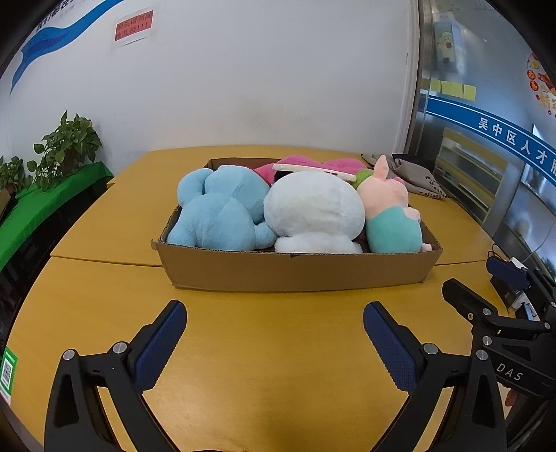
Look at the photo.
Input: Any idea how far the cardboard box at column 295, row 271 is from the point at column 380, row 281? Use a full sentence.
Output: The cardboard box at column 295, row 271 and the point at column 380, row 281 are 14.7 centimeters apart.
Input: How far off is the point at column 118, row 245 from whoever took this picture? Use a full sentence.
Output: The point at column 118, row 245 is at a depth of 35.6 centimeters.
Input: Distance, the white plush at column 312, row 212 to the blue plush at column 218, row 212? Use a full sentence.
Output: Going straight from the white plush at column 312, row 212 to the blue plush at column 218, row 212 covers 13.0 centimeters.
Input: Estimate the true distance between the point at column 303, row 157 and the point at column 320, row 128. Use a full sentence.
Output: Between the point at column 303, row 157 and the point at column 320, row 128, the distance is 61.6 centimeters.
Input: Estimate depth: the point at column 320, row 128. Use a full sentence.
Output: The point at column 320, row 128 appears at a camera distance of 90.7 centimeters.
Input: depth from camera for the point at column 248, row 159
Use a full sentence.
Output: Relative to the camera, the point at column 248, row 159 sits at a depth of 50.7 centimeters.
